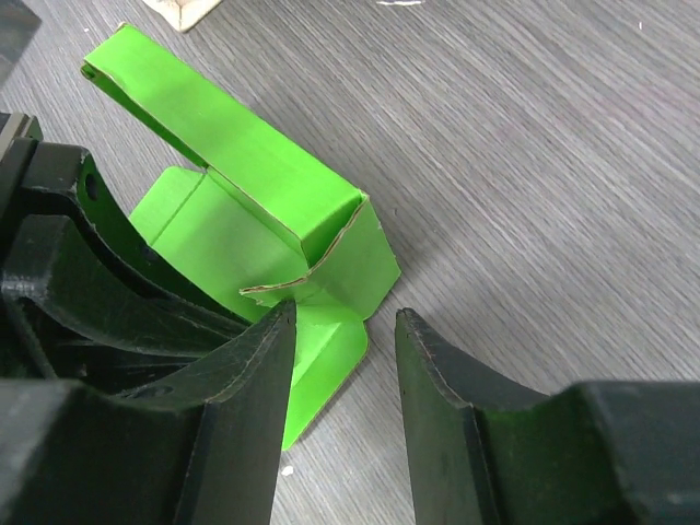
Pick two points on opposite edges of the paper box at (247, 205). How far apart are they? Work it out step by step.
Actual size ≈ 16.2 cm
Endpoints: (126, 25), (356, 366)
Size in pixels = sqrt((356 - 126)^2 + (366 - 25)^2) = 411 px
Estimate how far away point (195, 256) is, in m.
0.230
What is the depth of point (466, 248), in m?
0.190
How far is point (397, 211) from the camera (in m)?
0.202
